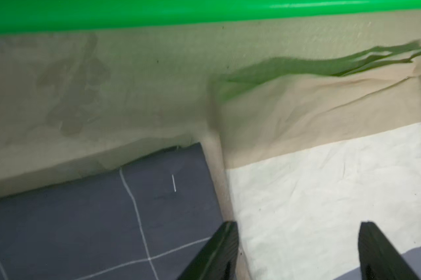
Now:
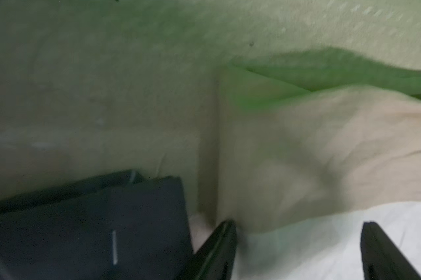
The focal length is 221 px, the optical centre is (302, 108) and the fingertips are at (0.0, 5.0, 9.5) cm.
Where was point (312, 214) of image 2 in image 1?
[275, 154]
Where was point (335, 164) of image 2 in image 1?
[282, 122]
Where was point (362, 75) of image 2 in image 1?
[298, 68]
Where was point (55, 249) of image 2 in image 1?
[148, 182]
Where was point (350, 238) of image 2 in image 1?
[304, 168]
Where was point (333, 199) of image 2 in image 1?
[286, 144]
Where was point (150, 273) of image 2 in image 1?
[192, 193]
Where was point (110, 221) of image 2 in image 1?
[169, 167]
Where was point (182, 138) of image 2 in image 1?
[199, 124]
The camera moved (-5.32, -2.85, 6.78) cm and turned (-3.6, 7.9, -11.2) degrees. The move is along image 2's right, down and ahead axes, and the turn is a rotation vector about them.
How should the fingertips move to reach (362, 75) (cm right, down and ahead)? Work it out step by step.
Same point in image 1: (298, 68)
Lens distortion: small
With the camera's turn undone = (298, 68) rotated by (3.6, -7.9, 11.2) degrees = (277, 50)
Parallax in x = 277 - 362 = -85 px
Pixels from centre = 277 - 302 = -25 px
Depth = (focal length * move right - pixels from centre * move ahead) / parallax = (221 * (-5.32) - (-25) * 6.78) / (-85) = (-1175.72 - (-169.5)) / (-85) = -1006.22 / (-85) = 11.8 cm
Right of the camera = (x - centre x) * depth / focal length = (362 - 302) * 11.8 / 221 = 3.2 cm
Down from the camera = (y - centre y) * depth / focal length = (75 - 108) * 11.8 / 221 = -1.8 cm
From the fingertips = (right, down, depth) - fingertips = (3.2, -1.8, 11.8) - (0.0, 5.0, 9.5) = (3.2, -6.8, 2.3) cm
Is that point where the fingertips would close? no
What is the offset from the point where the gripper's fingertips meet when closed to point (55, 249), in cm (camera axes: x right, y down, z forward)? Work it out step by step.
Same point in image 1: (148, 182)
Lens distortion: small
With the camera's turn undone = (148, 182) rotated by (3.6, -7.9, 11.2) degrees = (89, 137)
Parallax in y = 137 - 249 = -112 px
Pixels from centre = 137 - 108 = 29 px
Depth = (focal length * move down - pixels from centre * move ahead) / parallax = (221 * (-2.85) - 29 * 6.78) / (-112) = (-629.85 - 196.62) / (-112) = -826.47 / (-112) = 7.4 cm
Right of the camera ~ -8.3 cm
Down from the camera ~ 4.5 cm
From the fingertips = (right, down, depth) - fingertips = (-8.3, 4.5, 7.4) - (0.0, 5.0, 9.5) = (-8.3, -0.5, -2.1) cm
Is that point where the fingertips would close? no
